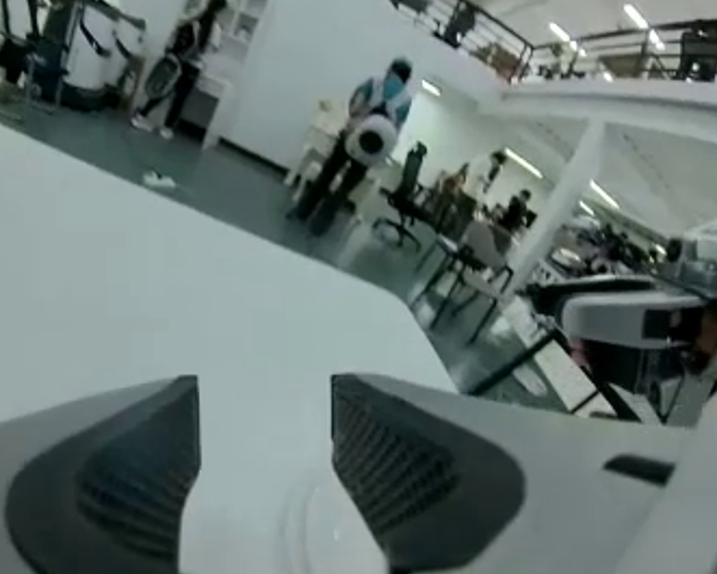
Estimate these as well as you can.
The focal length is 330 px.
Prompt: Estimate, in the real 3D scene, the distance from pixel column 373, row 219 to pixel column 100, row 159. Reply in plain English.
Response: Pixel column 373, row 219 and pixel column 100, row 159 are 3.26 meters apart.

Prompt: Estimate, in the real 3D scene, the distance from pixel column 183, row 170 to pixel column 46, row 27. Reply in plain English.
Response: Pixel column 183, row 170 and pixel column 46, row 27 are 2.00 meters apart.

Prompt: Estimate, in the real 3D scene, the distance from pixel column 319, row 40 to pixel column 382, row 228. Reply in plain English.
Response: Pixel column 319, row 40 and pixel column 382, row 228 are 2.46 meters apart.

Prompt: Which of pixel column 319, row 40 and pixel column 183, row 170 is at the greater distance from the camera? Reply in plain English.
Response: Of the pair pixel column 319, row 40 and pixel column 183, row 170, the one farther out is pixel column 319, row 40.

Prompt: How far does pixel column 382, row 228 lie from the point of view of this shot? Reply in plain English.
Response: Pixel column 382, row 228 appears at a camera distance of 4.25 meters.

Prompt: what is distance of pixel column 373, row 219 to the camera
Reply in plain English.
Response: As far as I can tell, pixel column 373, row 219 is 4.28 meters from the camera.

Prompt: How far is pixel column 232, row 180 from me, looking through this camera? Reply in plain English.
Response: The camera is separated from pixel column 232, row 180 by 2.81 meters.

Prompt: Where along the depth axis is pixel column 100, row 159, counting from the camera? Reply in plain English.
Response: Measured from the camera, pixel column 100, row 159 is 1.74 meters away.

